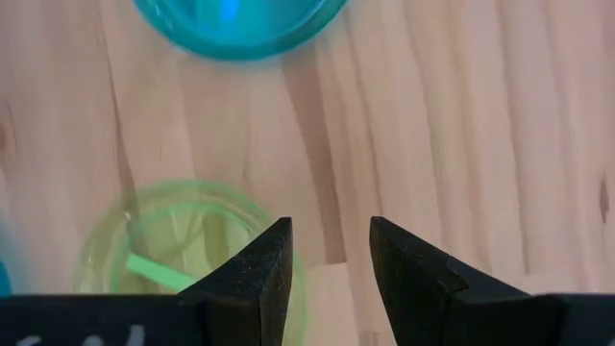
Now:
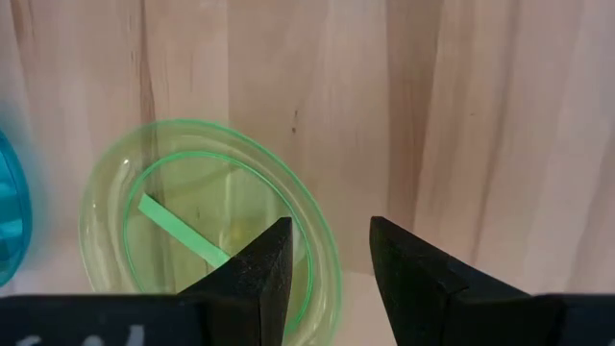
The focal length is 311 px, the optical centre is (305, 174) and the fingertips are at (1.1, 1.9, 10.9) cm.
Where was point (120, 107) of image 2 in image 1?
[102, 185]
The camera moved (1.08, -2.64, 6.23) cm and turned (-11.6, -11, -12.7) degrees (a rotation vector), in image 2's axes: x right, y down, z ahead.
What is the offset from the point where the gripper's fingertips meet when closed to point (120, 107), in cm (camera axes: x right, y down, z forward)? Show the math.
Same point in image 1: (102, 185)
Lens distortion: small
With the camera's turn undone = (102, 185) rotated by (11.6, 11, 12.7) degrees = (183, 88)
Parallax in x = 183 − 120 = 63 px
Pixels from centre = 183 − 305 = -122 px
Depth = (focal length × move right − pixels from centre × move ahead) / parallax = (311 × 1.08 − (-122) × 6.23) / 63 = (335.88 − (-760.06)) / 63 = 1095.94 / 63 = 17.4 cm
Right of the camera = (x − centre x) × depth / focal length = (120 − 305) × 17.4 / 311 = -10.4 cm
Down from the camera = (y − centre y) × depth / focal length = (107 − 174) × 17.4 / 311 = -3.7 cm
From the fingertips = (right, down, depth) − fingertips = (-10.4, -3.7, 17.4) − (1.1, 1.9, 10.9) = (-11.5, -5.6, 6.5) cm
Is that point where the fingertips would close? no
